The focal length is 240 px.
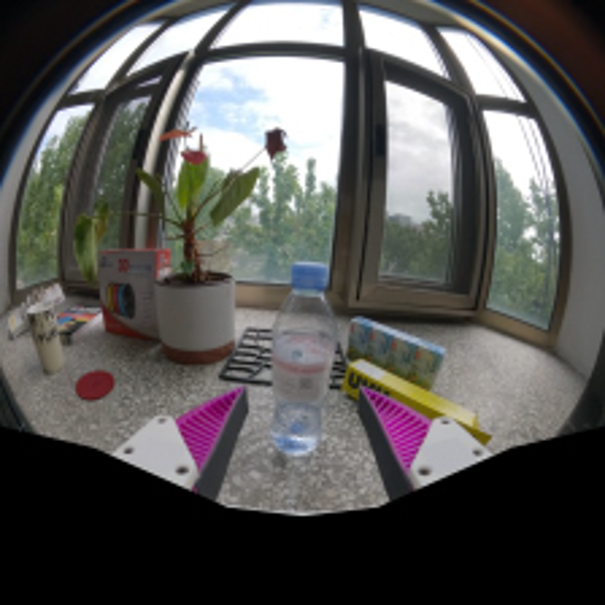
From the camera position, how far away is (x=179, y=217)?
394 mm

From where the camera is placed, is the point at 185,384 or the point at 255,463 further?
the point at 185,384

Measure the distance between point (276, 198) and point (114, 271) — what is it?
1.802 ft

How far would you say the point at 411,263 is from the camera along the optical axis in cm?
79.5

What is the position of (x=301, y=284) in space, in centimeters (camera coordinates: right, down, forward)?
(-0.2, -1.4, 19.9)

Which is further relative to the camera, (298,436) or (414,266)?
(414,266)

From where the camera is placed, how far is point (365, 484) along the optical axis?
19.1cm

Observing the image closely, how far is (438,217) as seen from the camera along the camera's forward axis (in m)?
0.75

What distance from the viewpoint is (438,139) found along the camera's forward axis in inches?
25.85

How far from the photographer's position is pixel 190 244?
16.37 inches

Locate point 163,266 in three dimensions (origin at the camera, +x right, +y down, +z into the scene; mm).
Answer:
(-309, -79, 454)

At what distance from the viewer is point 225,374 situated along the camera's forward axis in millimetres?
389

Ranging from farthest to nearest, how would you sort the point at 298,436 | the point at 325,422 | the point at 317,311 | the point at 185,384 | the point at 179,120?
the point at 179,120 → the point at 185,384 → the point at 325,422 → the point at 298,436 → the point at 317,311

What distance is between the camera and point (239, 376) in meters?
0.39

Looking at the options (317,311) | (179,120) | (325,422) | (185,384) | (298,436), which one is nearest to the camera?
(317,311)

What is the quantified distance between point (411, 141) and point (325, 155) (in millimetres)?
349

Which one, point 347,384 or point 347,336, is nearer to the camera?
point 347,384

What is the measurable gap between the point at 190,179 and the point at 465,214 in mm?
949

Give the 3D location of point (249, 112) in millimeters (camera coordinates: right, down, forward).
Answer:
(-192, -686, 627)

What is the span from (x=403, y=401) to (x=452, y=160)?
947mm

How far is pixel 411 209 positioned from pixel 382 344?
0.57 m

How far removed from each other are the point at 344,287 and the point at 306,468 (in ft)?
2.10

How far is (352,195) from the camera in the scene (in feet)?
2.35
